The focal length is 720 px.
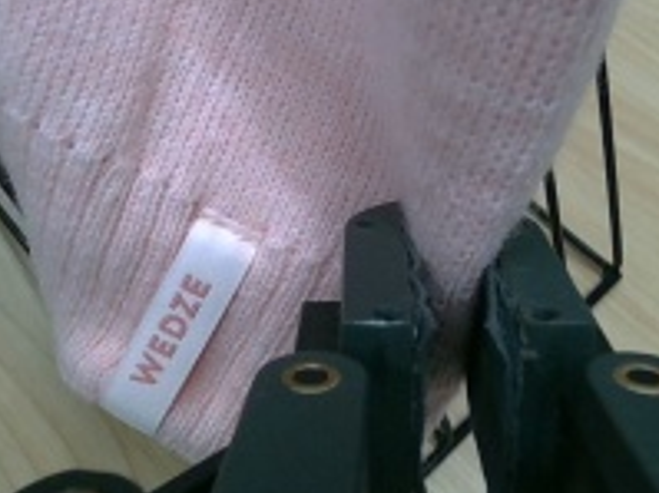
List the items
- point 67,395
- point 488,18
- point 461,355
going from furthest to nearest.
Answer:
1. point 67,395
2. point 461,355
3. point 488,18

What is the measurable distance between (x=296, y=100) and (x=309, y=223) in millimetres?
22

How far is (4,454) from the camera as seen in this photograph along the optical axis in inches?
9.42

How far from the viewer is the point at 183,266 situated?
0.131 meters

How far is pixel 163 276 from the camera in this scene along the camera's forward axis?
0.437ft

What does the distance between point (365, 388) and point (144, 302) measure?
79mm

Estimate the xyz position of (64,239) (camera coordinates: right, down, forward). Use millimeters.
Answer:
(-46, -1, 128)

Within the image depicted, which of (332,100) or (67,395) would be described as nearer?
(332,100)

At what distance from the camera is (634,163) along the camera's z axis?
0.972 ft

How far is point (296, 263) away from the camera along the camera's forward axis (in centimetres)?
12.8

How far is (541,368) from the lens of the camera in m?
0.076

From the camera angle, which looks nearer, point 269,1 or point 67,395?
point 269,1

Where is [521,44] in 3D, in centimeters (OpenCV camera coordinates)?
(2.1, -2.1, 7.5)

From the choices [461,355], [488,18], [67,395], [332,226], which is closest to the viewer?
[488,18]

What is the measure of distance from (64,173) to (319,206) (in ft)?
0.136

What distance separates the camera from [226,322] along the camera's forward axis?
13.8 cm

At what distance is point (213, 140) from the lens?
121 mm

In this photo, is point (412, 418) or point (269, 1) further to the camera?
point (269, 1)

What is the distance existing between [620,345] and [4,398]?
8.44 inches

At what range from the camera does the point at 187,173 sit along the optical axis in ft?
0.405

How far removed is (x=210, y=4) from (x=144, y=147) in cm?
2.6

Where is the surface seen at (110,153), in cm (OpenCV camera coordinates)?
(-3.5, -1.5, 11.9)

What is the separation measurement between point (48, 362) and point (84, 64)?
0.169 metres
